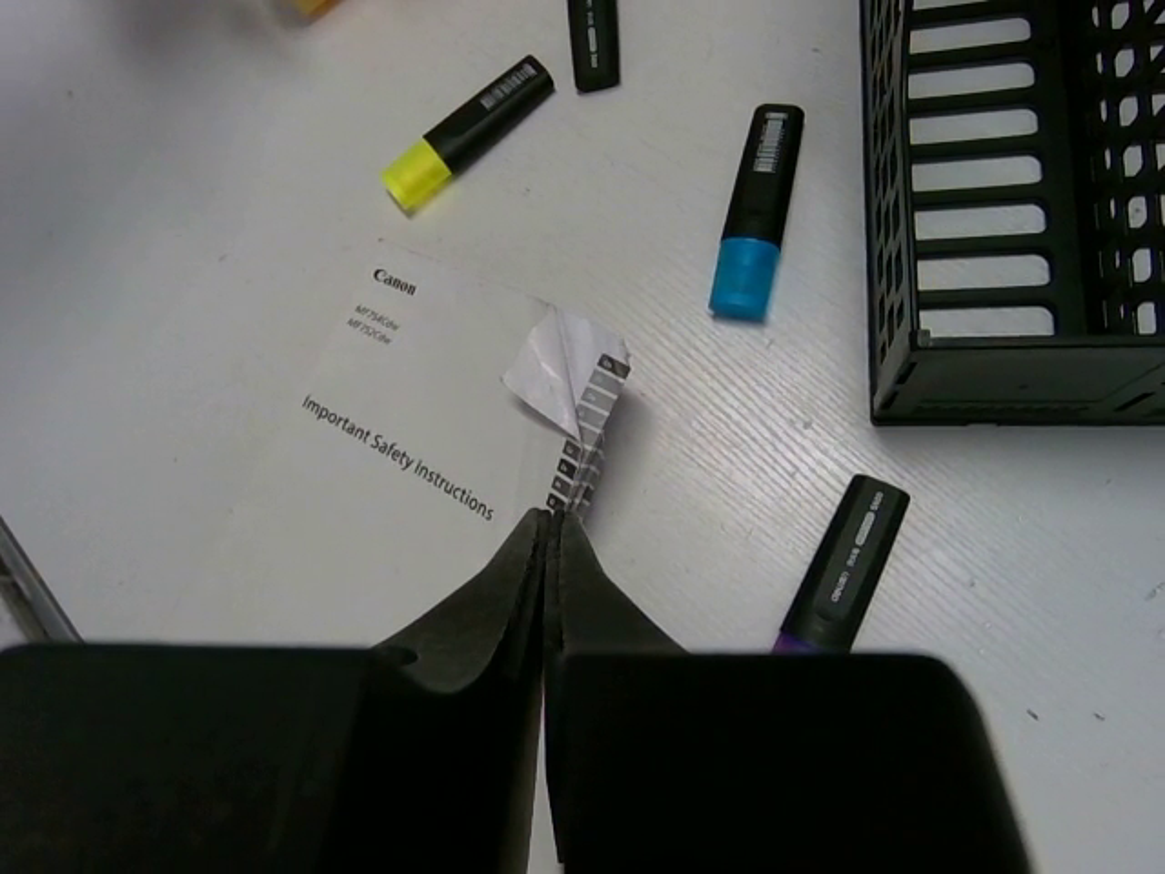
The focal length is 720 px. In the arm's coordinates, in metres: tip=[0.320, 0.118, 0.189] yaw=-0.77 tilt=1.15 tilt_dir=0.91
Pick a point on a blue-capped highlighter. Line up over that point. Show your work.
Blue-capped highlighter: at (758, 210)
Where the gripper would land: (664, 583)
Offset right in the image ~ 0.051 m
Offset up in the image ~ 0.165 m
Image right, in the arm's axes = (cos(yaw), sin(yaw)) = (cos(-0.77), sin(-0.77)) = (0.718, -0.696)
Image up, in the arm's axes = (-sin(yaw), cos(yaw)) = (0.696, 0.718)
Move = offset right * image right + offset up * image up = 0.051 * (0.718, -0.696) + 0.165 * (0.696, 0.718) = (0.151, 0.083) m
New position = tip + move = (0.320, 0.118) + (0.151, 0.083) = (0.471, 0.201) m
Length of the move = sqrt(0.151**2 + 0.083**2) = 0.172 m
Lined up before the move (within 0.02 m)? 0.172 >= 0.02, so no
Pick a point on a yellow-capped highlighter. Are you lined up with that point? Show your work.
Yellow-capped highlighter: at (466, 135)
Where the gripper would land: (664, 583)
Offset right in the image ~ -0.095 m
Offset up in the image ~ 0.231 m
Image right, in the arm's axes = (cos(yaw), sin(yaw)) = (cos(-0.77), sin(-0.77)) = (0.718, -0.696)
Image up, in the arm's axes = (-sin(yaw), cos(yaw)) = (0.696, 0.718)
Move = offset right * image right + offset up * image up = -0.095 * (0.718, -0.696) + 0.231 * (0.696, 0.718) = (0.093, 0.232) m
New position = tip + move = (0.320, 0.118) + (0.093, 0.232) = (0.413, 0.350) m
Length of the move = sqrt(0.093**2 + 0.232**2) = 0.250 m
Lined up (within 0.02 m)? 0.250 >= 0.02, so no
